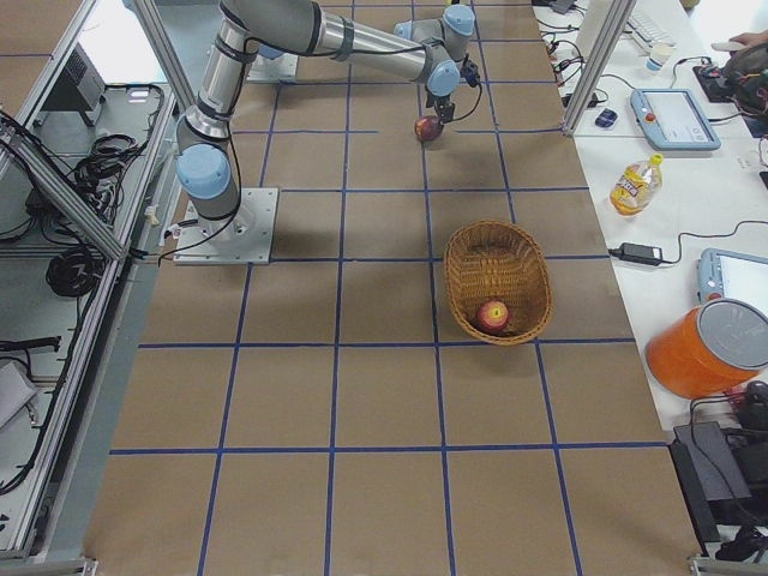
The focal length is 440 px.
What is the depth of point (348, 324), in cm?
108.7
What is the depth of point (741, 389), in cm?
104.3
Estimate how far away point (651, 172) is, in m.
1.24
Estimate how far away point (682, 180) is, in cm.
140.9
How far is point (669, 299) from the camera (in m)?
1.20
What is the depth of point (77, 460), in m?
1.70
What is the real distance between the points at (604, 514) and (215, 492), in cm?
78.2
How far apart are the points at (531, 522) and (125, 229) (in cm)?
201.5
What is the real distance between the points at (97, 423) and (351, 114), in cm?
154.6
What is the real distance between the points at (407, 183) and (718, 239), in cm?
92.6
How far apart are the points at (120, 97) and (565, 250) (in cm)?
252.7
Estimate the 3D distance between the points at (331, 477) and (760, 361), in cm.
90.7
